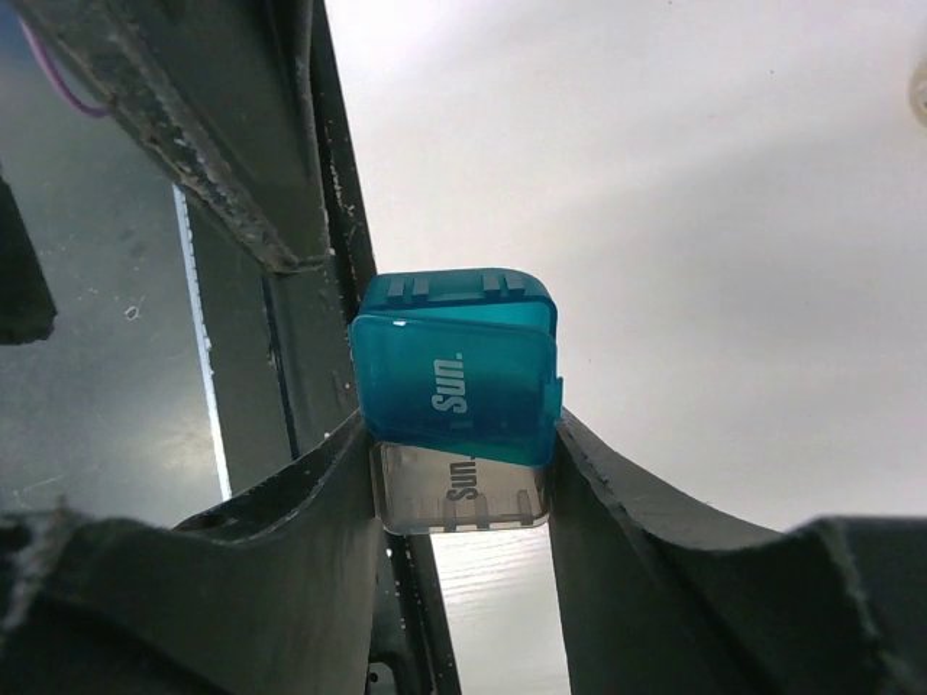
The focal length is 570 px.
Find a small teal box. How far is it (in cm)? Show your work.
Position in the image: (452, 346)
Endpoints: (355, 367), (555, 367)
Size in the image = 555 − 355 = 200 px
True size ≈ 4.1 cm
Distance = focal length × true size ÷ size in the image = 570 × 4.1 ÷ 200 = 11.7 cm
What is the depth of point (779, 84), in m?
0.32
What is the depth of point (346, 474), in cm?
10.0
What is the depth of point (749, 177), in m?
0.32
